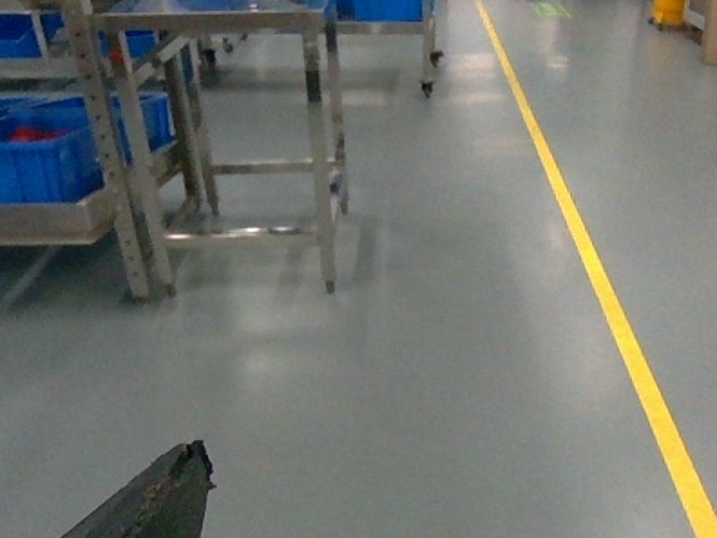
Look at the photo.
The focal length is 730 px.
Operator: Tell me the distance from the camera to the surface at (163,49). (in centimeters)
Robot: 214
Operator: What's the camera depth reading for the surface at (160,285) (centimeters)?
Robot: 221
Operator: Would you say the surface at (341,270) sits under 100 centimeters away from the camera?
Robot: Nope
